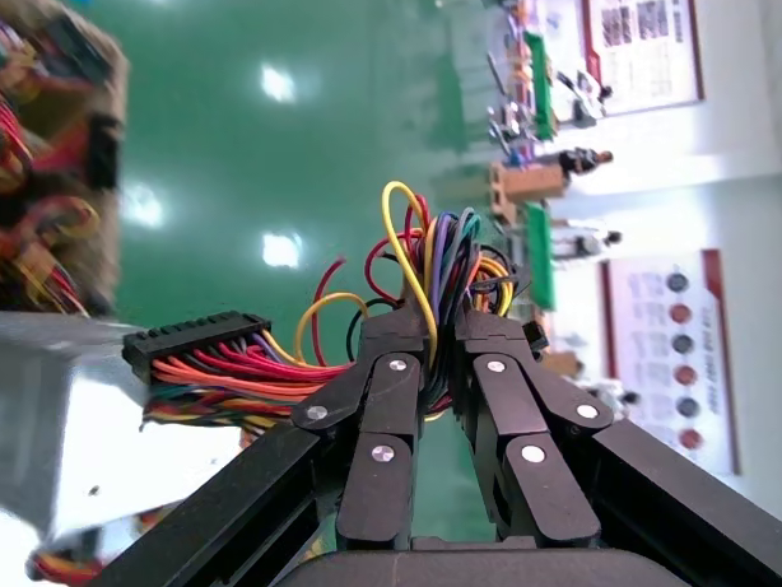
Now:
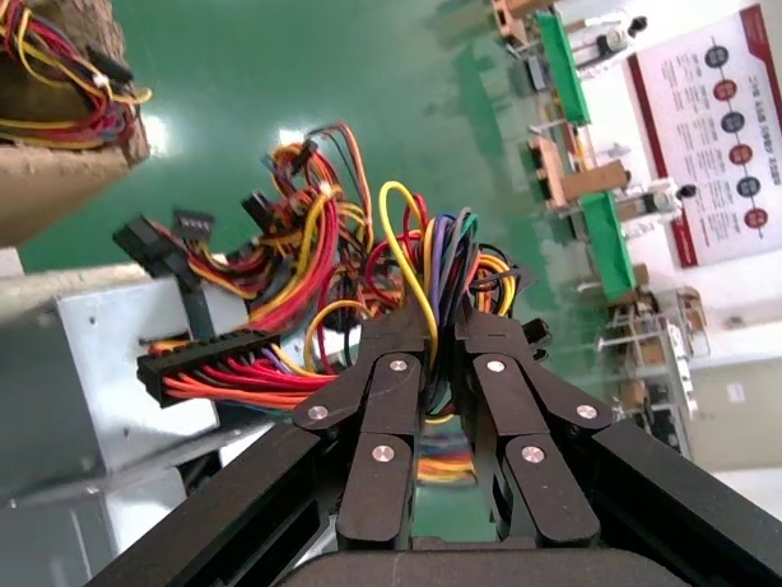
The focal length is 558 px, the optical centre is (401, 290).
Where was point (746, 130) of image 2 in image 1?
[693, 354]
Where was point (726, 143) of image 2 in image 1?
[674, 361]
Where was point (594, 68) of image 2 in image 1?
[568, 262]
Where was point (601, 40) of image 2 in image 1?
[580, 240]
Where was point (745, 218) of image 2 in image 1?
[681, 436]
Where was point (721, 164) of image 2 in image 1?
[666, 379]
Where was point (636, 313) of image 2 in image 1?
hidden
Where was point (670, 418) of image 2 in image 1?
out of view
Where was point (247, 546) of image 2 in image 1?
on the gripper
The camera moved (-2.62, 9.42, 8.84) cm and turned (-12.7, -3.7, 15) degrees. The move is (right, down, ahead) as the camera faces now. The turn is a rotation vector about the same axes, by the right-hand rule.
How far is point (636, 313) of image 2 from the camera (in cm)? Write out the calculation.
Same point in image 1: hidden, so can't triangulate
Depth ~ 377.2 cm
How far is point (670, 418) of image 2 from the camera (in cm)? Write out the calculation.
Same point in image 1: out of view, so can't triangulate
Depth ~ 370.1 cm
